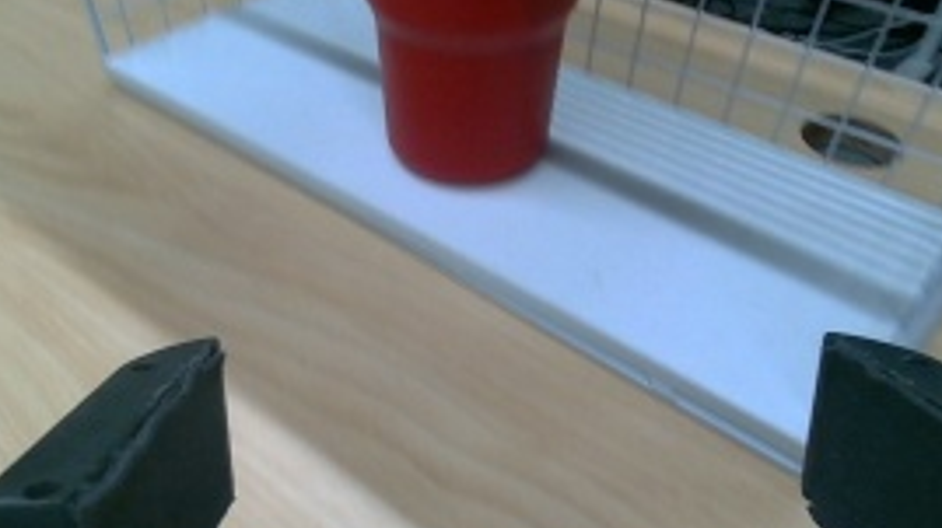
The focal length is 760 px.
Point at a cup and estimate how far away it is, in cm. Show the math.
Pixel: (471, 33)
Edges: (379, 43), (562, 43)
Span in pixels = 562 - 379 = 183 px
Actual span ~ 7.0 cm
Distance from the camera = focal length * actual span / span in pixels = 760 * 7.0 / 183 = 29.1 cm
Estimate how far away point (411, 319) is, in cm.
29.4
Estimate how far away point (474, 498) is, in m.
0.24
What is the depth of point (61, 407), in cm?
26.3
